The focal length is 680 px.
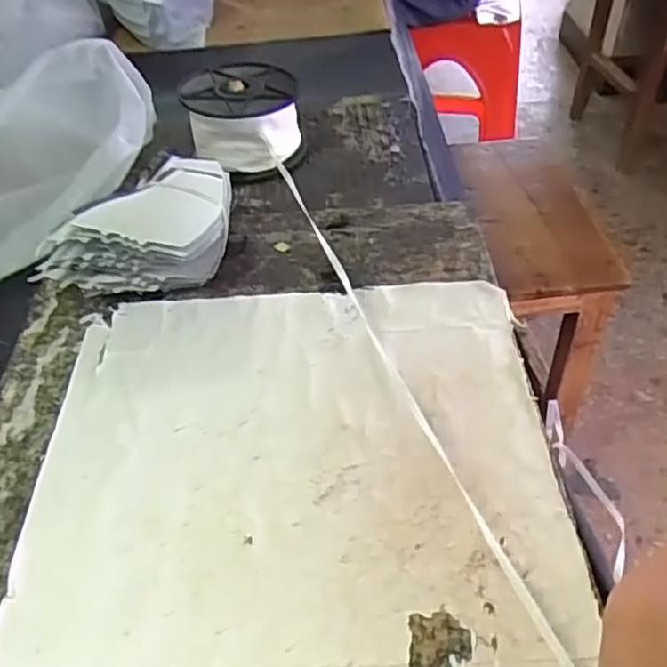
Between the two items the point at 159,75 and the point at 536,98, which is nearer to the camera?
the point at 159,75

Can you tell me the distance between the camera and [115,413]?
36.7 centimetres

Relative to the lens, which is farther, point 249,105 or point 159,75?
point 159,75

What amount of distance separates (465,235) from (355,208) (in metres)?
0.085

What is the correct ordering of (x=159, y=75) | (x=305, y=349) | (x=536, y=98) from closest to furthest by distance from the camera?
(x=305, y=349)
(x=159, y=75)
(x=536, y=98)

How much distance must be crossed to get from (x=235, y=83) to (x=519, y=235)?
1.497ft

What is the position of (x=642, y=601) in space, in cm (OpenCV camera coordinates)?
(9.3, 8.1, 20.5)

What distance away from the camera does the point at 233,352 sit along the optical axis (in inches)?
15.60

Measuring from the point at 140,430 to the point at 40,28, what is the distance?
1.803 ft

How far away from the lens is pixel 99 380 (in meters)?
0.384

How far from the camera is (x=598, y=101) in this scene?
6.797 ft

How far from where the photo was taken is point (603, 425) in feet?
4.177

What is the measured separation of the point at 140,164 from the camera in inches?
22.44

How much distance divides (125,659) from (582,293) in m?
0.667

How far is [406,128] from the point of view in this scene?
23.22 inches

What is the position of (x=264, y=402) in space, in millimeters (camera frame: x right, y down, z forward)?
(-37, 37, 368)

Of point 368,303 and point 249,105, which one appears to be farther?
point 249,105

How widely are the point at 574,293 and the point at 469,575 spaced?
0.567 m

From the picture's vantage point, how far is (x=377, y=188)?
52.3cm

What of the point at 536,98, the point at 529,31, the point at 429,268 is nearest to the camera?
the point at 429,268

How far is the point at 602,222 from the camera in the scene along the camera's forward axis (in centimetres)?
168.9

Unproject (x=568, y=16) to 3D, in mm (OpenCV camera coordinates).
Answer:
(844, -1138, 2445)

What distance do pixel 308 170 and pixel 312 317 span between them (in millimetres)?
171
